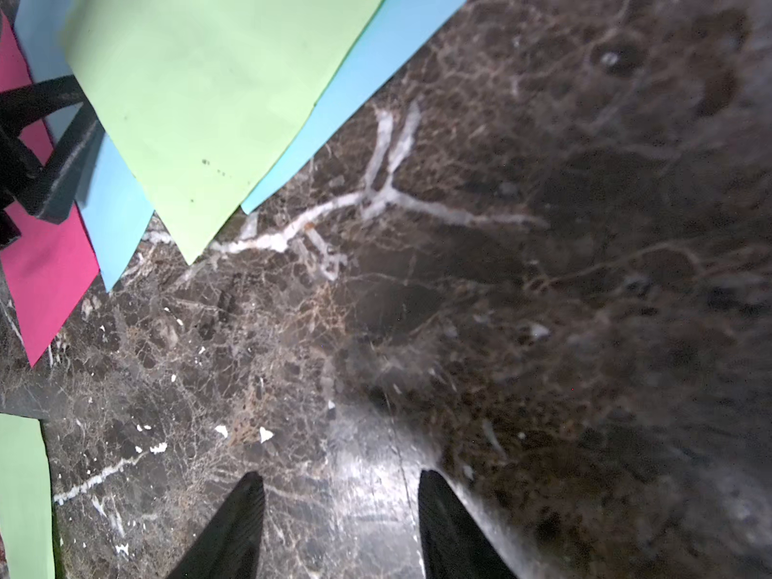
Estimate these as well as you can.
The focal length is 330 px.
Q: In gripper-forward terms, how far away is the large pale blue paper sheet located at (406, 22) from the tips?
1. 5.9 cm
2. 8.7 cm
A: 1
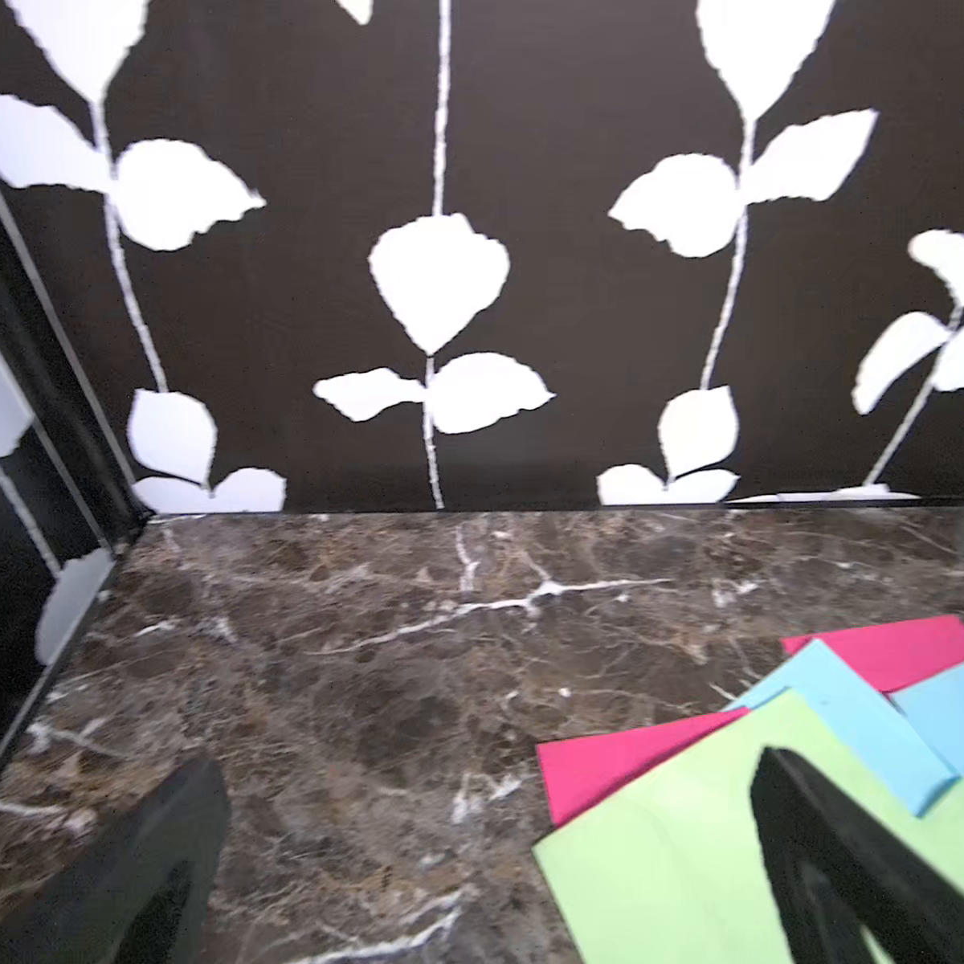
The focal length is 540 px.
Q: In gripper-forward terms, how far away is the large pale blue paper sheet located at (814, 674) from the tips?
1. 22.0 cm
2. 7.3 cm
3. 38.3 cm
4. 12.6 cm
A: 1
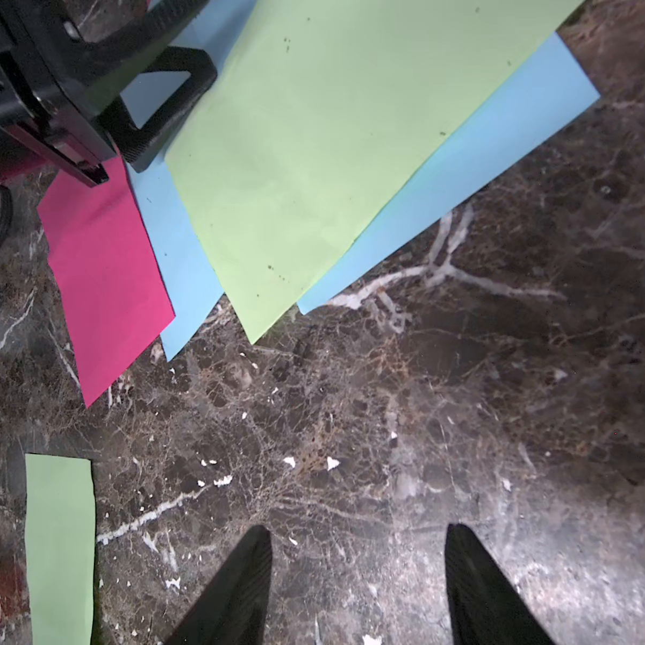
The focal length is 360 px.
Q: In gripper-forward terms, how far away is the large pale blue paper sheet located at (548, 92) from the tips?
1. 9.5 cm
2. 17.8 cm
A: 1
